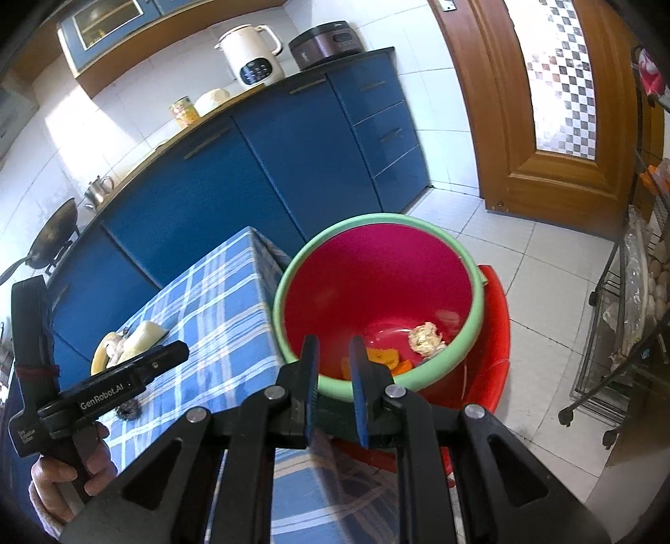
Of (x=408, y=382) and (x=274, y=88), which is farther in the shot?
(x=274, y=88)

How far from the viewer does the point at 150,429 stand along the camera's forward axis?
227 millimetres

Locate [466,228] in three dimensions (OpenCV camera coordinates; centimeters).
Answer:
(57.4, -21.0, 98.8)

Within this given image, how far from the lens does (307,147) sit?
2.539 feet

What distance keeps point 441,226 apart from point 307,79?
81.4cm

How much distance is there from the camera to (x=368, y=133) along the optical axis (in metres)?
0.900

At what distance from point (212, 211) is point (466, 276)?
2.179 ft

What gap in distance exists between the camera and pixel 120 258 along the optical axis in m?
0.528

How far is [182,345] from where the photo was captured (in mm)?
183

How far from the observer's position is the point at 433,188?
4.181ft

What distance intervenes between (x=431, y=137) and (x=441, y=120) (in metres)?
0.120

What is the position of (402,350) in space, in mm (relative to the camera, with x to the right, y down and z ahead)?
(132, 140, 467)

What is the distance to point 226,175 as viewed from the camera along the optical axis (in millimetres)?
652

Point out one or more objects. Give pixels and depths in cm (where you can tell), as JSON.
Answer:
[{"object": "crumpled pale scrap", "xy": [426, 338], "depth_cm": 42.5}, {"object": "red basin", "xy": [493, 334], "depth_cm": 22.5}, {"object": "wire rack", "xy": [619, 314]}, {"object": "wooden door", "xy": [545, 175]}]

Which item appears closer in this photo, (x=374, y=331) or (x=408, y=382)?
(x=408, y=382)

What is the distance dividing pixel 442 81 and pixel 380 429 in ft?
3.891

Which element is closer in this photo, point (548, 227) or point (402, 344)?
point (402, 344)

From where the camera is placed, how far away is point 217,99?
72.4 cm
